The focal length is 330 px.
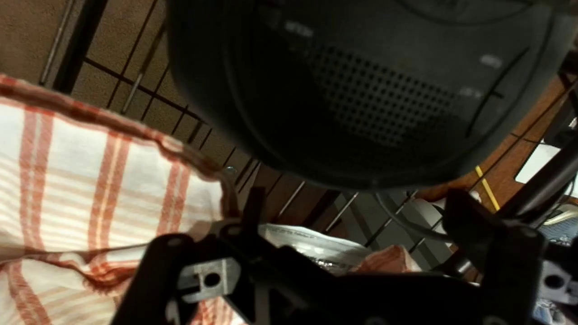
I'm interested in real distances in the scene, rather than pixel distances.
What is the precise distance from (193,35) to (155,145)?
0.065m

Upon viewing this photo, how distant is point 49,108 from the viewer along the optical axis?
12.7 centimetres

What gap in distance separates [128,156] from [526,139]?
2.154 feet

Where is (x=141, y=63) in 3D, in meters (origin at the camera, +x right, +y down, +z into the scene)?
(-0.192, -0.127, 0.423)

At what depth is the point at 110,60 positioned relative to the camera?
416 millimetres

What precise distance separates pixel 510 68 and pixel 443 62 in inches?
0.93

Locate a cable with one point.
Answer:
[406, 223]

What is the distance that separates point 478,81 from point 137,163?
134 millimetres

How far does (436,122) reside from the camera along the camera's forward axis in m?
0.109

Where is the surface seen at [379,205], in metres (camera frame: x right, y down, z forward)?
(0.095, 0.045, 0.357)

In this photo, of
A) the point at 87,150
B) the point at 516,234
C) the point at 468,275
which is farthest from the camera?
the point at 468,275

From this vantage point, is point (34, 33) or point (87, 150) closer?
point (87, 150)

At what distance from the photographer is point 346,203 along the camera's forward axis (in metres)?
0.392

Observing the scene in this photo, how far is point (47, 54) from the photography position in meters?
0.402

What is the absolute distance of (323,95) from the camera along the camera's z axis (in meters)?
0.100

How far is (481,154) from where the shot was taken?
0.389 ft

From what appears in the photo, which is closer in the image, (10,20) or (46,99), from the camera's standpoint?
(46,99)

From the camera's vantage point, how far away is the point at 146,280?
0.090 metres
